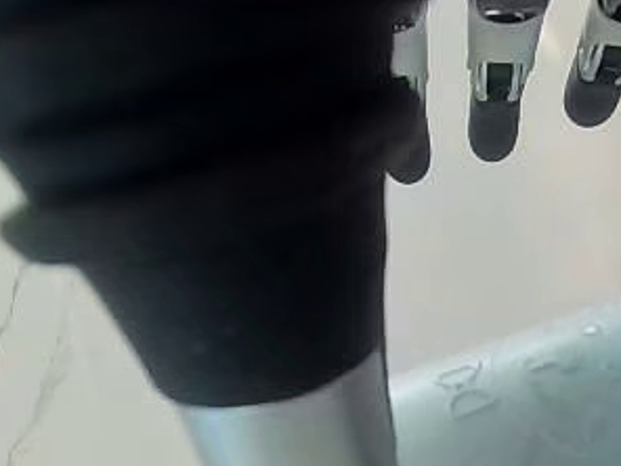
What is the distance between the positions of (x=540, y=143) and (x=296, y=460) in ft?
2.042

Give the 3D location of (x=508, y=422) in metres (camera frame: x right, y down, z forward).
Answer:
(0.038, 0.036, 0.114)

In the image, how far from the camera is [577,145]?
613mm

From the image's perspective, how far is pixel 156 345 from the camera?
0.208 ft

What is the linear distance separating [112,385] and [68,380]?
42 mm

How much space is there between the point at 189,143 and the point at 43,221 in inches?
0.59

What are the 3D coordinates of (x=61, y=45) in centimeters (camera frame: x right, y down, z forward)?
(-1.7, -1.2, 5.1)

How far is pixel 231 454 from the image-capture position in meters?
0.066

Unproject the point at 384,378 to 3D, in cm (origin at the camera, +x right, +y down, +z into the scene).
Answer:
(0.8, 1.6, 6.9)

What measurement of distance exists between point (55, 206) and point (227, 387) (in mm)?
21

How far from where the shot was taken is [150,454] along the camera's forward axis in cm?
54.2

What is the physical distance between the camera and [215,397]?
0.064 meters

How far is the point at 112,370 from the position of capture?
0.560 m

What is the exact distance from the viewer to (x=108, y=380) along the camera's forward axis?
56.0 centimetres

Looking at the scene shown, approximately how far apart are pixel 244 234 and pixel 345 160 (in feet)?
0.035

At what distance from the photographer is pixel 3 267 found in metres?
0.603

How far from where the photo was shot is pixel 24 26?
0.051 metres
